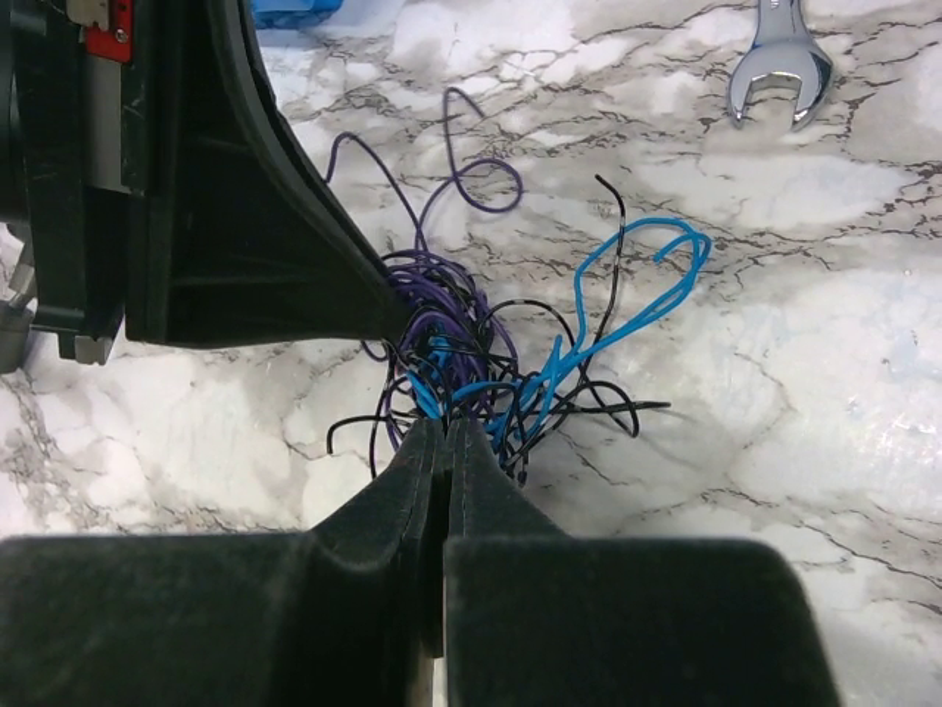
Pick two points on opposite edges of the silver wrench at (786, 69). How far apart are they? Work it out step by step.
Physical span ≈ 2.8 cm
Edge pixels: (745, 54), (828, 85)
Span in the image = √((828 - 745)² + (85 - 54)²) = 89 px
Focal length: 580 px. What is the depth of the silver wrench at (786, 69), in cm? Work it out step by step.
Depth = focal length × physical span / span in the image = 580 × 2.8 / 89 = 18.2 cm
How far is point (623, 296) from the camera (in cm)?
19.2
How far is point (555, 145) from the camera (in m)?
0.216
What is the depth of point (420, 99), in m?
0.253
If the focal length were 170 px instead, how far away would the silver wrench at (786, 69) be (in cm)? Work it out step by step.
Depth = focal length × physical span / span in the image = 170 × 2.8 / 89 = 5.3 cm
